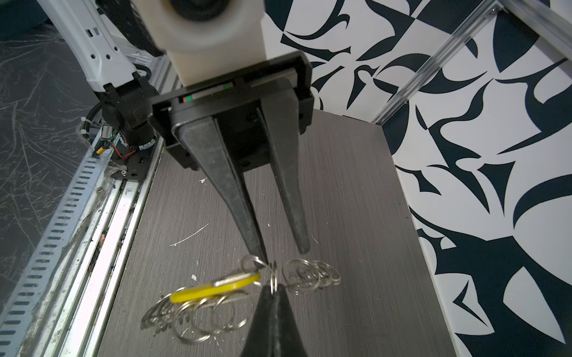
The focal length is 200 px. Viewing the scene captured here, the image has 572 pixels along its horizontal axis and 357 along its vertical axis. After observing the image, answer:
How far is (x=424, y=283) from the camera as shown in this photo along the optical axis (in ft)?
1.68

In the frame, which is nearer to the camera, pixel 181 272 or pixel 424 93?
pixel 181 272

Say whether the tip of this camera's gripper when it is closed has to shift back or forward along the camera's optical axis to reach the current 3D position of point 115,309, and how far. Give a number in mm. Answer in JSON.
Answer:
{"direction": "forward", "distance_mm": 226}

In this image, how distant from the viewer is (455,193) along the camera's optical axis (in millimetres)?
537

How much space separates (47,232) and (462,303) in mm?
878

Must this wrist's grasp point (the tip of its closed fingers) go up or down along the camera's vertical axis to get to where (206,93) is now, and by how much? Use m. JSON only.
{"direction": "up", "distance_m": 0.098}

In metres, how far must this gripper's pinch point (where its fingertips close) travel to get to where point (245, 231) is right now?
0.03

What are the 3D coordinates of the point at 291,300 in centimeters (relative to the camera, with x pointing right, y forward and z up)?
(3.7, 40.2, -22.7)

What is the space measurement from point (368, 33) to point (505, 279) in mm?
649

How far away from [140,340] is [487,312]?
2.291 ft

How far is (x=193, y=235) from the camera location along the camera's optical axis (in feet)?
1.32

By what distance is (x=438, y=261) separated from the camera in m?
0.55

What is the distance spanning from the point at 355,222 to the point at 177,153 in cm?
50.5

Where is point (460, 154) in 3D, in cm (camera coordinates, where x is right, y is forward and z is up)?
(50.4, 53.8, 6.5)

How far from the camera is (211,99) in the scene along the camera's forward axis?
114mm

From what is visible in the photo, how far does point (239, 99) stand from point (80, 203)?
0.43m

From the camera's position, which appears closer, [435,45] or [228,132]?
[228,132]

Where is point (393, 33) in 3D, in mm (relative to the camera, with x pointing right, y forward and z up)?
(344, 572, 395)

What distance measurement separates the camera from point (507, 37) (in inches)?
18.81

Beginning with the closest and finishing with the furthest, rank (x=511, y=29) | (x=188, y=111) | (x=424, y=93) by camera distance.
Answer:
(x=188, y=111) → (x=511, y=29) → (x=424, y=93)

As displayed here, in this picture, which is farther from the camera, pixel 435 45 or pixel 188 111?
pixel 435 45

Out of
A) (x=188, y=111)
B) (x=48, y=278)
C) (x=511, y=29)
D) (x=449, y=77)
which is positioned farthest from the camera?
(x=449, y=77)

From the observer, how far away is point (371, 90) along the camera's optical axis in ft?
2.36

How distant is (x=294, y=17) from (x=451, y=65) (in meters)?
0.48

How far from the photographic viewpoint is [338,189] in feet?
1.87

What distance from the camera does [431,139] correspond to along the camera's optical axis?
0.62 m

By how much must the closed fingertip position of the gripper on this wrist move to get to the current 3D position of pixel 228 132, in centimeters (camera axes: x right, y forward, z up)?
(-2.7, 2.9, 7.8)
